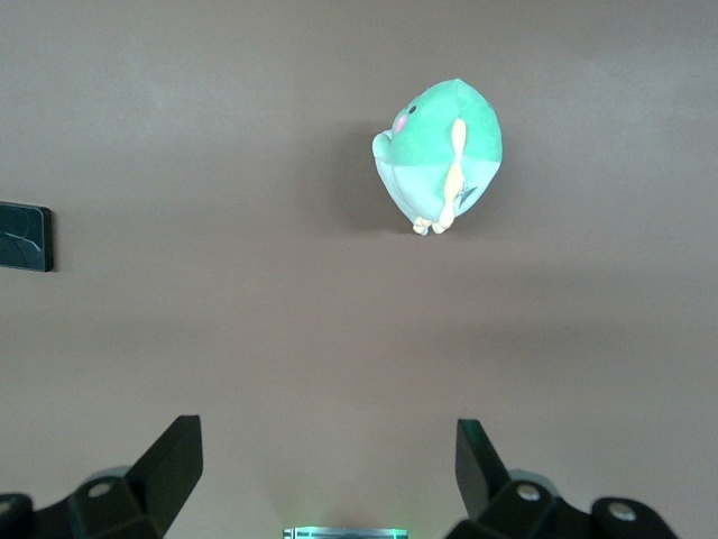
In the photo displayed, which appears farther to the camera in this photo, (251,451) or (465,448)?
(251,451)

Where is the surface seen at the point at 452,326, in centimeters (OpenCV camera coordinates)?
(12.5, 7.6, 59.7)

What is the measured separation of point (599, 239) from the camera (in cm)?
57.1

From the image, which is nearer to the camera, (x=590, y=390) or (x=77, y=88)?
(x=77, y=88)

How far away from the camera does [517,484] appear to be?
0.369 ft

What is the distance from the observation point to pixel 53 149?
1.781ft

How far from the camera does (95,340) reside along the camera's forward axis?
23.61 inches

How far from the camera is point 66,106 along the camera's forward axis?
532 millimetres

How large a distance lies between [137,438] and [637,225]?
0.762 meters

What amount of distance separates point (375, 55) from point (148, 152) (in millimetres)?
307

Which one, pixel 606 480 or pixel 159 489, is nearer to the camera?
pixel 159 489

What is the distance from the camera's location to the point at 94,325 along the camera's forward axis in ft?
1.951

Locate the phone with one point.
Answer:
(26, 237)

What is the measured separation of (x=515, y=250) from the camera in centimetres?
57.4

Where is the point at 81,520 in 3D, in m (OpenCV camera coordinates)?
(-0.063, 0.056, 0.096)

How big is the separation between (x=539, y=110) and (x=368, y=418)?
0.471 meters

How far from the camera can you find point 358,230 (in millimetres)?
568

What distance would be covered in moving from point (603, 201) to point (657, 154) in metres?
0.087
